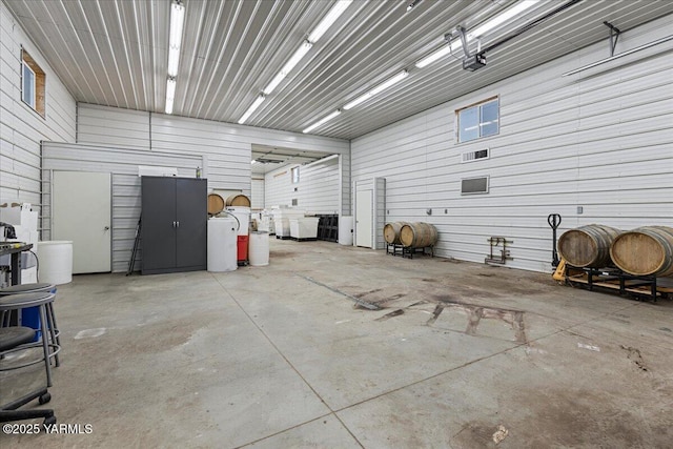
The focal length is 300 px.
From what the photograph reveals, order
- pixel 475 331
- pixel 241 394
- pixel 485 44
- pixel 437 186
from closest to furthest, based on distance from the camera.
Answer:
pixel 241 394, pixel 475 331, pixel 485 44, pixel 437 186

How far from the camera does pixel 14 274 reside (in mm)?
2707

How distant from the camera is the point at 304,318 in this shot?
370cm

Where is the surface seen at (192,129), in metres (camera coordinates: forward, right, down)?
(10.22, -4.84, -3.19)

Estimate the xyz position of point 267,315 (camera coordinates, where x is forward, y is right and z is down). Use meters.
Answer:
(3.77, -0.86, 1.14)

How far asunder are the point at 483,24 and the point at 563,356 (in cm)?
524

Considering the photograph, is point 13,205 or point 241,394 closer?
point 241,394

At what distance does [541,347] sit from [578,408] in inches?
38.1

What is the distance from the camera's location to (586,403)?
204 centimetres

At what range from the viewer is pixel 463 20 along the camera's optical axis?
5.09 m

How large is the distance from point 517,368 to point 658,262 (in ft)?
11.1

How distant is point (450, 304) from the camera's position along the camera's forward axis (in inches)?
167

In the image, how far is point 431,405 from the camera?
6.58 ft

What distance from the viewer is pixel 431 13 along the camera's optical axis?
4.89 metres

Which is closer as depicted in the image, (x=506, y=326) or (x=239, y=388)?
(x=239, y=388)

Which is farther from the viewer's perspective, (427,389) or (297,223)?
(297,223)

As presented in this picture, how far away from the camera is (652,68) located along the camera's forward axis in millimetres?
5137

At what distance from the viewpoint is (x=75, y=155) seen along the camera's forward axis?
615 centimetres

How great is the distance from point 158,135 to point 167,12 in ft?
18.8

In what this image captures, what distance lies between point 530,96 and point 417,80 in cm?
254

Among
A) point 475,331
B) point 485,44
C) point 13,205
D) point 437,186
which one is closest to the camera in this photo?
point 475,331

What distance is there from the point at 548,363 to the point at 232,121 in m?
10.8

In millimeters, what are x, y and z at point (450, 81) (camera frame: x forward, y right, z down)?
(7457, 2805, -3516)
